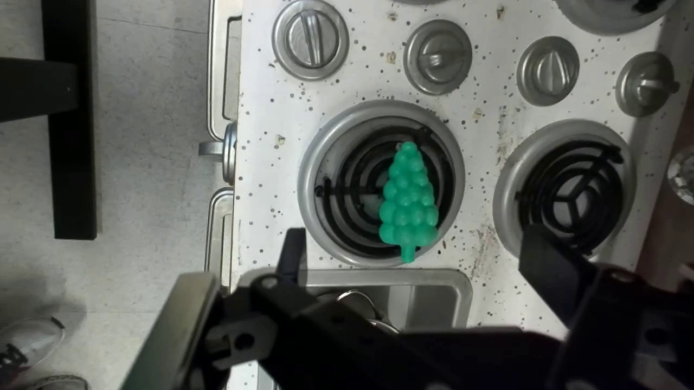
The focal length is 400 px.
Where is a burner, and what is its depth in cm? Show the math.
Location: (565, 188)
Opposite edges: (495, 188), (635, 188)
Apparent size = 635 - 495 = 140 px
True size ≈ 12.9 cm
Distance = focal length * true size / apparent size = 400 * 12.9 / 140 = 36.9 cm
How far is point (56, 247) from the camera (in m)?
0.811
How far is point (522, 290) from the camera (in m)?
0.389
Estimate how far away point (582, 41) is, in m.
0.334
